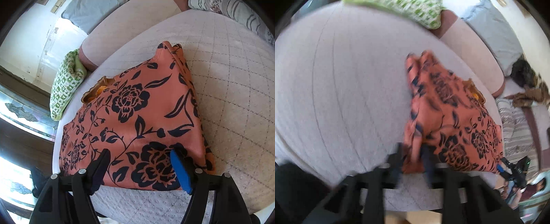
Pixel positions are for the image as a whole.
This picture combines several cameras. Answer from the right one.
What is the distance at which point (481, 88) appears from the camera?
0.481 metres

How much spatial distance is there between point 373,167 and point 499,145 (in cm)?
47.4

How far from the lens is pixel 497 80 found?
0.603 meters

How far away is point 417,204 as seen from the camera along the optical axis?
12.1 cm

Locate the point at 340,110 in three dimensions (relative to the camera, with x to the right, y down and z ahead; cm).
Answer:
(-8.5, -0.8, 10.6)

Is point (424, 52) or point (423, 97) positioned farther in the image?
point (424, 52)

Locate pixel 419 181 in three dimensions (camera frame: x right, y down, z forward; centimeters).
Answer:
(1.2, 9.4, 13.7)

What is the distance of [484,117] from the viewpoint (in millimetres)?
270

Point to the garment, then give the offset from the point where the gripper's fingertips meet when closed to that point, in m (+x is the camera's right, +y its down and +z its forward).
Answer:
(446, 110), offset (0.057, -0.046, 0.034)

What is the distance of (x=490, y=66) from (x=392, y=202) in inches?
34.68

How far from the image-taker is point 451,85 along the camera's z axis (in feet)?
0.708

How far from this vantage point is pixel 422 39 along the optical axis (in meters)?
0.300

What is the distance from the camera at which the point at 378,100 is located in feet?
0.457

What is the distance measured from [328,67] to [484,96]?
60.2 centimetres

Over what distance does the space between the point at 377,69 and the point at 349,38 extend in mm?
108

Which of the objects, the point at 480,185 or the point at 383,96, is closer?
the point at 480,185

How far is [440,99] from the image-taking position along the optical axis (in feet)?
0.538

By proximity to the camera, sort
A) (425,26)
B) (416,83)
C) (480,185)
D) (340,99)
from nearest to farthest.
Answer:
(480,185)
(340,99)
(416,83)
(425,26)
